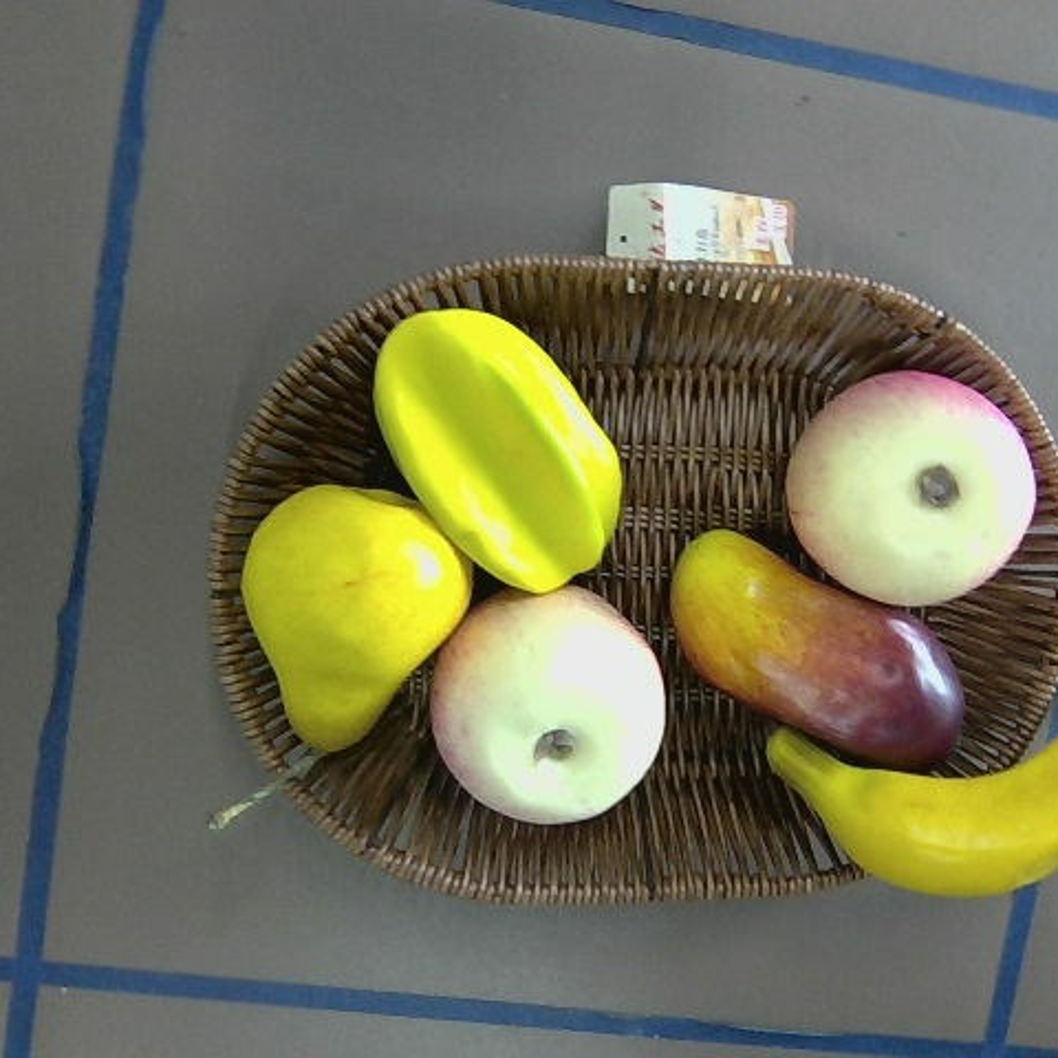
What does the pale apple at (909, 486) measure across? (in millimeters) 80 millimeters
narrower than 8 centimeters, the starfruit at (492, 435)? yes
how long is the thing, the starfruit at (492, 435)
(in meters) 0.100 meters
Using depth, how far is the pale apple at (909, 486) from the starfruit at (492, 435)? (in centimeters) 13.5 centimeters
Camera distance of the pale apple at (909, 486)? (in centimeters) 33.0 centimeters
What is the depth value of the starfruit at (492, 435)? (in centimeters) 32.3 centimeters
